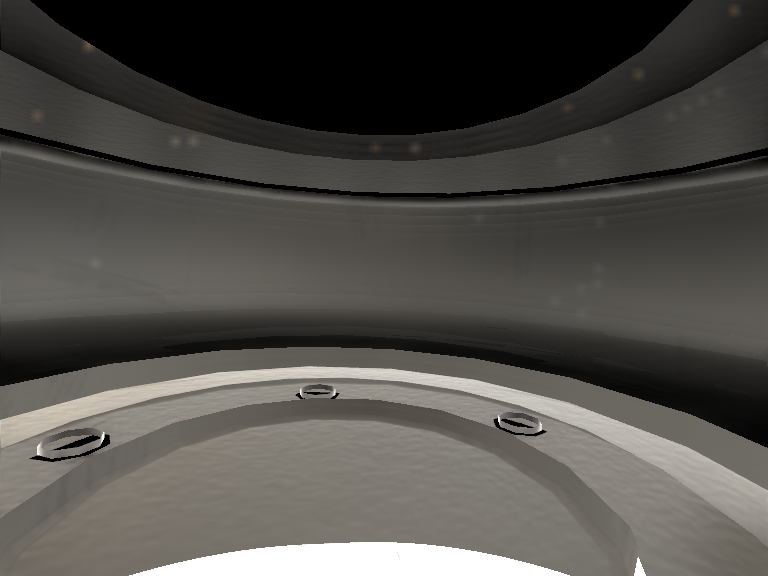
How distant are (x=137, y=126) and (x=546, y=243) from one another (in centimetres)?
4.1

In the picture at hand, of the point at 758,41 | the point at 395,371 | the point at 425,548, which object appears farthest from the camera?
the point at 425,548

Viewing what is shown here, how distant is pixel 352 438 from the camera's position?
0.087ft

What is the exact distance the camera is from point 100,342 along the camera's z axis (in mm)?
37

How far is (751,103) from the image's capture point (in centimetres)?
2.1

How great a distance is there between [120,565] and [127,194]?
0.04 m

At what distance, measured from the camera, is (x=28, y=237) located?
0.111ft

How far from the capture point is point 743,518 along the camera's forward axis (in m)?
0.02

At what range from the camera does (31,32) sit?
0.061ft

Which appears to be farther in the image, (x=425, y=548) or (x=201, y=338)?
(x=425, y=548)

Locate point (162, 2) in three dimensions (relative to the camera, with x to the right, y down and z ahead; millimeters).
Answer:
(-22, -29, 38)

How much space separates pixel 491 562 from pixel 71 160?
0.31 metres

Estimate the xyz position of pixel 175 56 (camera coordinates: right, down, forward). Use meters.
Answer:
(-0.021, -0.024, 0.039)

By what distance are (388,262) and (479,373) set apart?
0.82 inches

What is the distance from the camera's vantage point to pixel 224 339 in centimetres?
4.4

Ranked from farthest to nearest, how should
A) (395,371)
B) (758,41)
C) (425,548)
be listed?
(425,548) → (395,371) → (758,41)

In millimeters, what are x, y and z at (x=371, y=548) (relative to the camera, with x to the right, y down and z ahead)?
(-4, 80, 118)

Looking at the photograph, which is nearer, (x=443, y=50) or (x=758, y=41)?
(x=758, y=41)

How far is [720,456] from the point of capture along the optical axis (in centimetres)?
2.1

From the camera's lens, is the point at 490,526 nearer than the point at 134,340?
Yes

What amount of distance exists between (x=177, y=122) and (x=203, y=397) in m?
0.02

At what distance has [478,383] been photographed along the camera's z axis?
0.04m
